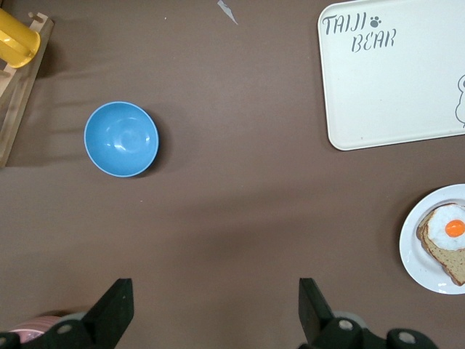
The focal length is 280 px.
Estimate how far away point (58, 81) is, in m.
0.542
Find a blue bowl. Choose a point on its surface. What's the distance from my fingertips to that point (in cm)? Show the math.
Where the fingertips would meet: at (217, 284), depth ~ 16.4 cm
Blue bowl: at (120, 132), depth ~ 54.8 cm
Forward = object depth - fingertip depth = 54.8 - 16.4 = 38.4 cm
Right of the fingertips ~ -21.3 cm
Down from the fingertips ~ -15.0 cm
Distance = sqrt(forward**2 + right**2 + down**2) = sqrt(38.4**2 + (-21.3)**2 + (-15.0)**2) = 46.4 cm
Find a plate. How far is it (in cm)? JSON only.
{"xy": [426, 272], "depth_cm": 55.5}
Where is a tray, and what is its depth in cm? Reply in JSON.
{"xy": [393, 54], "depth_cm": 51.7}
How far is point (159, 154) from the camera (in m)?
0.556
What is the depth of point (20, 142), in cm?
56.1
